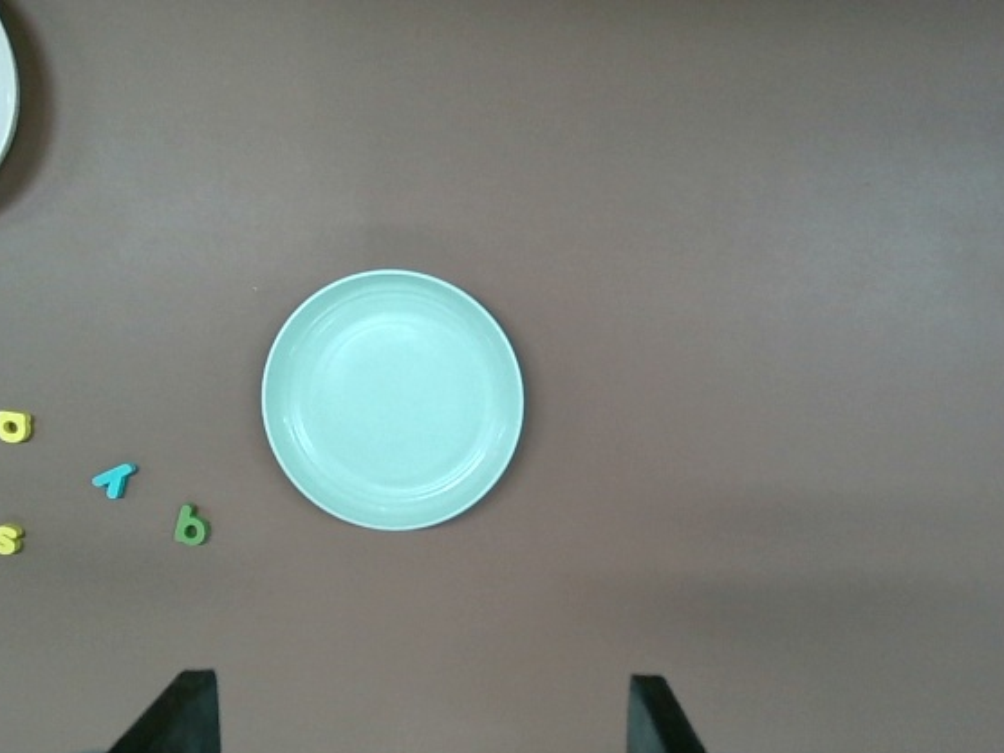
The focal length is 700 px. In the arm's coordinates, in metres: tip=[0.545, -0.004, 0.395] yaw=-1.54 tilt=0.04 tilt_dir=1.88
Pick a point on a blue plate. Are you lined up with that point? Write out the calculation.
Blue plate: at (392, 383)
Spot straight below the gripper: (475, 449)
Error right in the image ≈ -0.064 m
Error up in the image ≈ 0.052 m
Image right, in the arm's axes = (cos(yaw), sin(yaw)) = (cos(-1.54), sin(-1.54)) = (0.031, -1.000)
Image up, in the arm's axes = (-sin(yaw), cos(yaw)) = (1.000, 0.031)
Move = error right * image right + error up * image up = -0.064 * (0.031, -1.000) + 0.052 * (1.000, 0.031) = (0.050, 0.066) m
New position = tip + move = (0.545, -0.004) + (0.050, 0.066) = (0.595, 0.062) m
Distance to move = sqrt(0.050^2 + 0.066^2) = 0.083 m
Lined up (within 0.02 m)? 0.083 >= 0.02, so no
